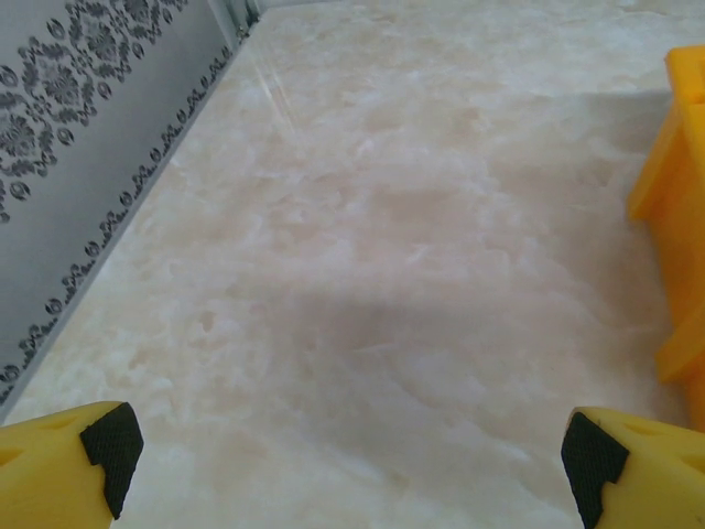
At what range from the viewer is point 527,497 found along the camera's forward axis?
18.1 centimetres

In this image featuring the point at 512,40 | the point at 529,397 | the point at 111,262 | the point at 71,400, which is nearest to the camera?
the point at 529,397

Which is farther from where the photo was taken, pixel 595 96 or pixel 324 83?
pixel 324 83

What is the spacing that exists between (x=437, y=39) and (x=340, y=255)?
23.1 centimetres

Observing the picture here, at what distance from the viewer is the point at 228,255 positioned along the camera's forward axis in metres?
0.296

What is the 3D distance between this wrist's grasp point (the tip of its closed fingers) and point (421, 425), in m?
0.125

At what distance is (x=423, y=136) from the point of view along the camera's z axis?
313 mm

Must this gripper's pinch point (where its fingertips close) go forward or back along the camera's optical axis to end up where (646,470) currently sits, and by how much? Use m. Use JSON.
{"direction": "back", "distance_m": 0.024}

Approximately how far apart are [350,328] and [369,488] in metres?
0.082

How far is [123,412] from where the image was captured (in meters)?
0.090

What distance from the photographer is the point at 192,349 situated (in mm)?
261

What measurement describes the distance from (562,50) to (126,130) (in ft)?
1.256

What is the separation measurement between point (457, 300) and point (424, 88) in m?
0.190

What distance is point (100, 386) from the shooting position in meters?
0.263

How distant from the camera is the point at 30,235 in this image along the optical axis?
0.335 meters

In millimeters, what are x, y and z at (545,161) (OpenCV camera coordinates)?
(128, -68, 274)

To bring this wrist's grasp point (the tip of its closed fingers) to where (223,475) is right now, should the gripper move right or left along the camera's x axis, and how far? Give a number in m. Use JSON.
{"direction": "left", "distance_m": 0.062}

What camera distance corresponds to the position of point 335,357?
0.236 m

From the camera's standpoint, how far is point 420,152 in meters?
0.305

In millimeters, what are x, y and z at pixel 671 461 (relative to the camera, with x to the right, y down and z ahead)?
(51, 30, 67)

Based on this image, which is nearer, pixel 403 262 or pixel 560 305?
pixel 560 305

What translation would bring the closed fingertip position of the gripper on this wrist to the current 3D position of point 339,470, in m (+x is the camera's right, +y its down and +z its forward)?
(-0.003, 0.061, 0.111)

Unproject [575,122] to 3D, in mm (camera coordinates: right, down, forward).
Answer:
(153, -96, 285)

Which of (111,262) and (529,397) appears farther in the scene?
(111,262)

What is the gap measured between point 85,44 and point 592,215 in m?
0.410

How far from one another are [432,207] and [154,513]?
0.229 meters

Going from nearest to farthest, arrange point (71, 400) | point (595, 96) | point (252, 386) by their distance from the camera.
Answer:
point (252, 386) < point (71, 400) < point (595, 96)
